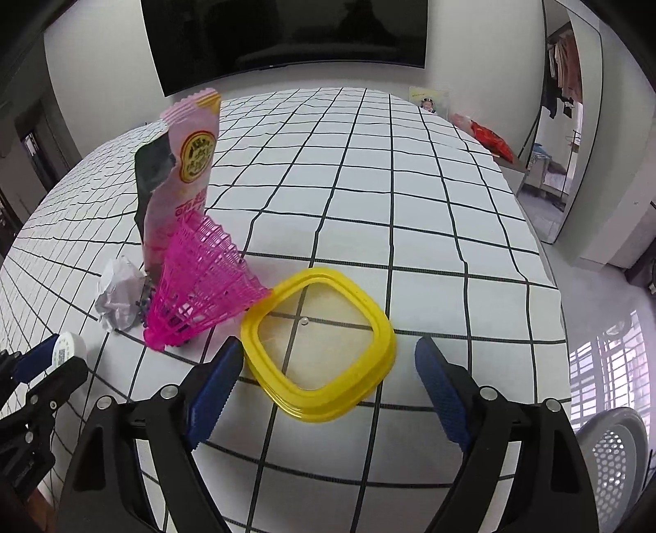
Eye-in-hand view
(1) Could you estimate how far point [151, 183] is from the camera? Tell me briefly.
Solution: The camera is 63 millimeters from point [151, 183].
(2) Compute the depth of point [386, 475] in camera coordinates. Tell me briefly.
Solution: Estimated at 85 millimeters.
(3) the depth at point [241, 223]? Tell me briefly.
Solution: It's roughly 174 millimeters from the lens.
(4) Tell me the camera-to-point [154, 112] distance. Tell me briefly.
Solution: The depth is 1082 millimeters.
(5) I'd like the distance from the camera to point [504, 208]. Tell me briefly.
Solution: Roughly 176 millimeters.
